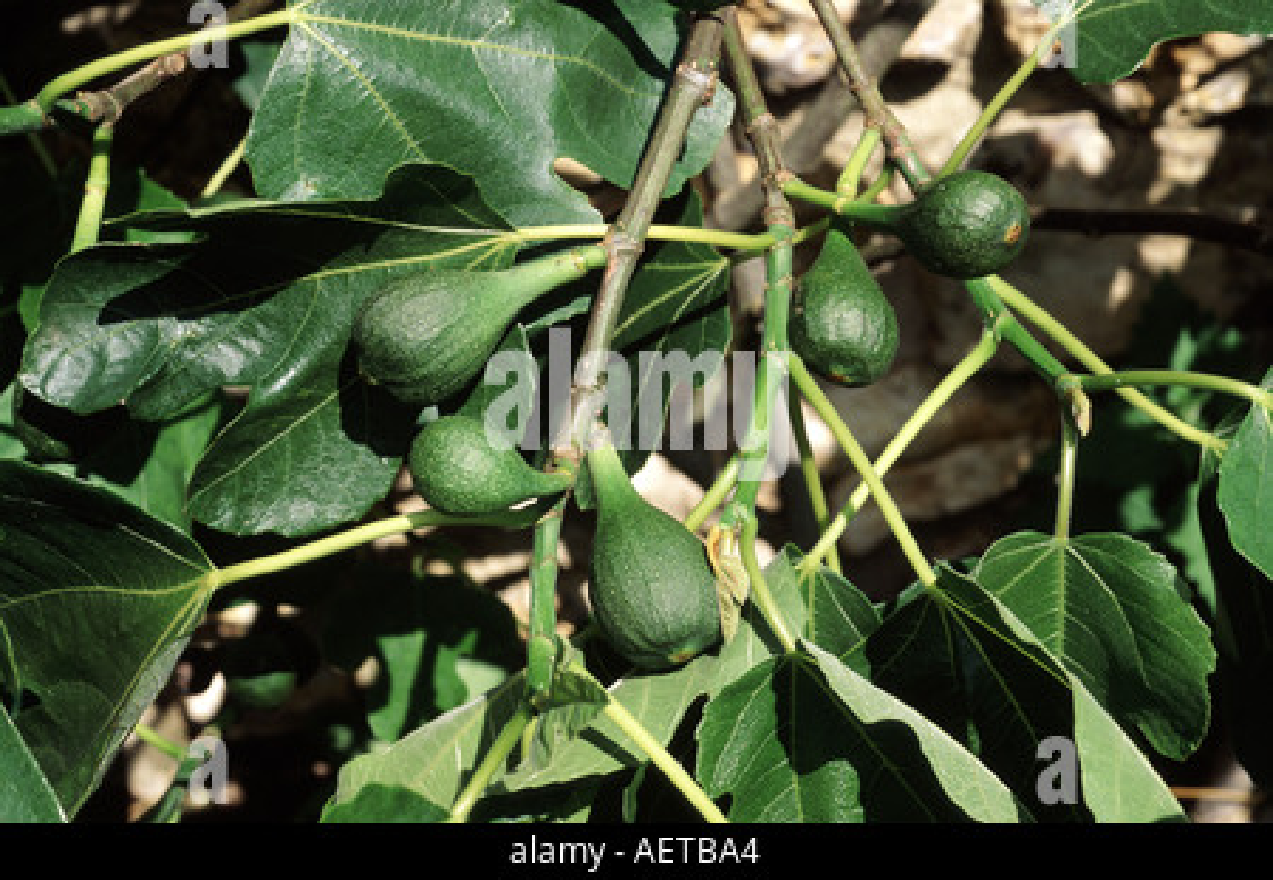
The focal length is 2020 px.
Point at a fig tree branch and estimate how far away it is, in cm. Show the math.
Pixel: (640, 224)
Endpoints: (561, 456), (708, 15)
Span in pixels = sqrt((708 - 561)^2 + (456 - 15)^2) = 465 px
Real span ≈ 10.8 cm
Distance = focal length * real span / span in pixels = 2020 * 10.8 / 465 = 46.9 cm
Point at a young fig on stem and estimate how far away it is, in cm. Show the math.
Pixel: (451, 323)
Endpoints: (360, 369), (601, 250)
Span in pixels = sqrt((601 - 360)^2 + (369 - 250)^2) = 269 px
Real span ≈ 6.0 cm
Distance = focal length * real span / span in pixels = 2020 * 6.0 / 269 = 45.1 cm
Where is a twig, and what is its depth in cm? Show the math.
Pixel: (773, 270)
Endpoints: (734, 15), (751, 513)
Span in pixels = sqrt((751 - 734)^2 + (513 - 15)^2) = 498 px
Real span ≈ 12.0 cm
Distance = focal length * real span / span in pixels = 2020 * 12.0 / 498 = 48.7 cm
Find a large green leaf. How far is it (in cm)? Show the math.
Pixel: (261, 338)
Endpoints: (63, 406), (510, 253)
Span in pixels = sqrt((510 - 63)^2 + (406 - 253)^2) = 472 px
Real span ≈ 11.2 cm
Distance = focal length * real span / span in pixels = 2020 * 11.2 / 472 = 47.9 cm
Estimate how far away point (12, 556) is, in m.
0.470
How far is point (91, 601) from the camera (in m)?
0.479
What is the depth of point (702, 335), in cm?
54.0
